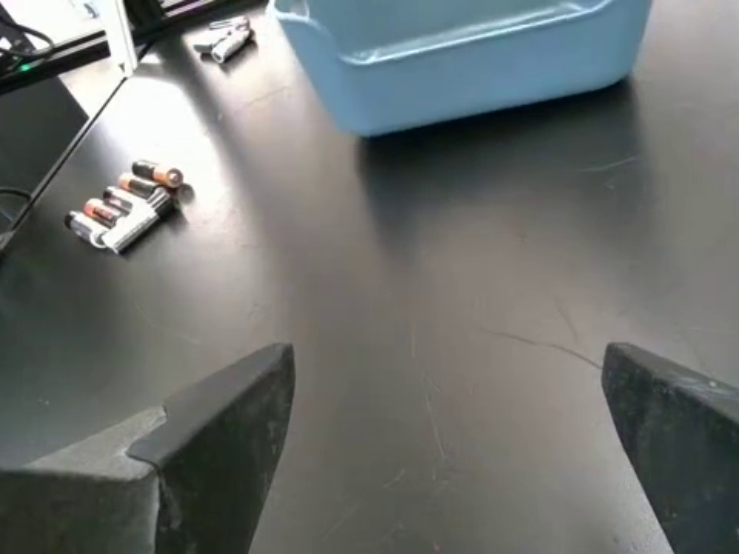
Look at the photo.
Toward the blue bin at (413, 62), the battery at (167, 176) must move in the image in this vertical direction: up.
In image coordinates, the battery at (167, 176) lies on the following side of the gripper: left.
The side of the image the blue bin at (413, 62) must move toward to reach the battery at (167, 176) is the left.
